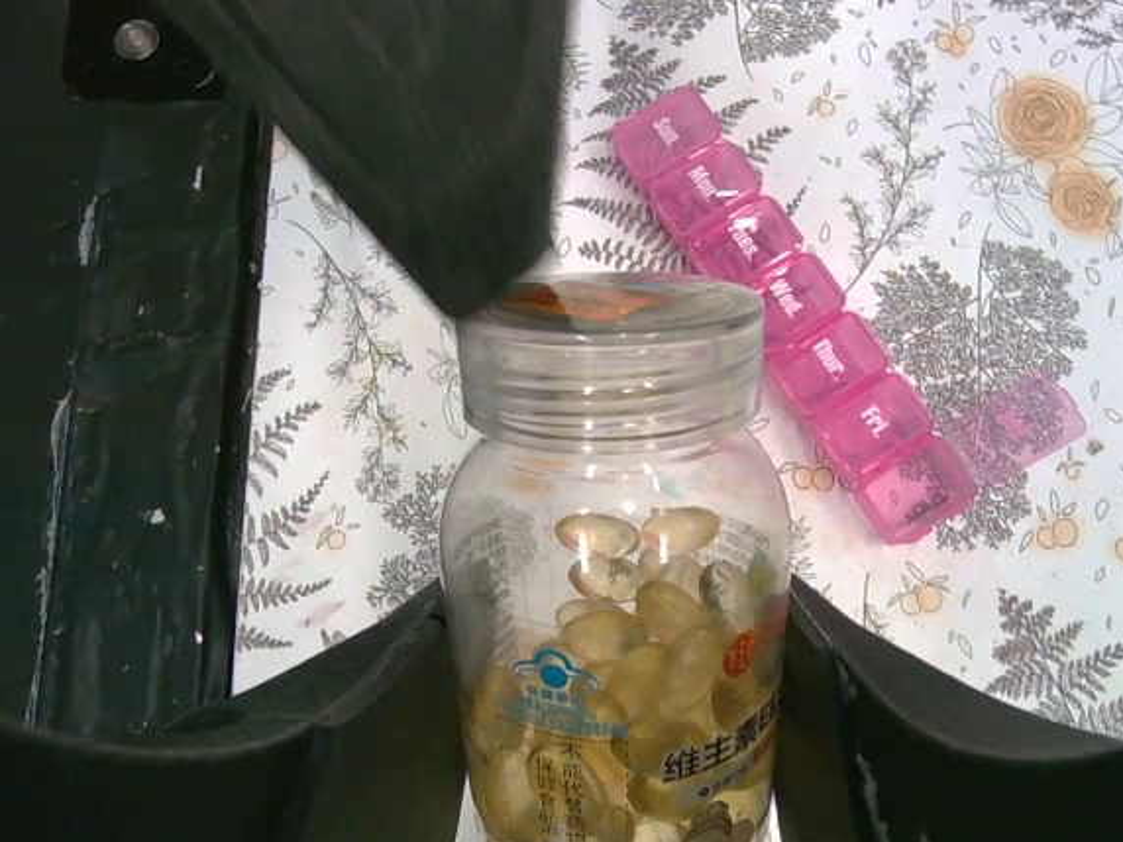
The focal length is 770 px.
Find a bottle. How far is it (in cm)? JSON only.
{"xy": [617, 515], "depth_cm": 9.1}
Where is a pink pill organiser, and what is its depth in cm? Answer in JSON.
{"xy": [913, 472], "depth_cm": 30.3}
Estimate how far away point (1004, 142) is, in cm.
32.7
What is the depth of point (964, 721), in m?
0.074
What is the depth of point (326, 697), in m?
0.083
